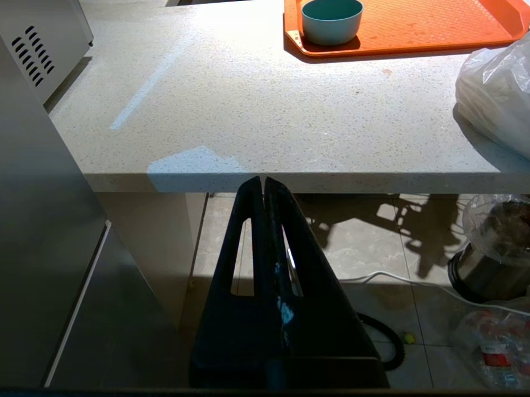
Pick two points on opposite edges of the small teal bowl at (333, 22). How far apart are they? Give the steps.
Actual size ≈ 9.9 cm
Edges: (302, 22), (359, 22)
Size in the image = 359 - 302 = 57 px
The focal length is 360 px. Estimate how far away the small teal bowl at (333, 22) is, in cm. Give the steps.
Depth = focal length * actual size / size in the image = 360 * 9.9 / 57 = 62.5 cm
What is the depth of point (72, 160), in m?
0.405
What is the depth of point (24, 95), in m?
0.325
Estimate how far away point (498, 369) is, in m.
0.932
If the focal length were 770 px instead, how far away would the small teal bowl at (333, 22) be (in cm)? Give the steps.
Depth = focal length * actual size / size in the image = 770 * 9.9 / 57 = 133.7 cm
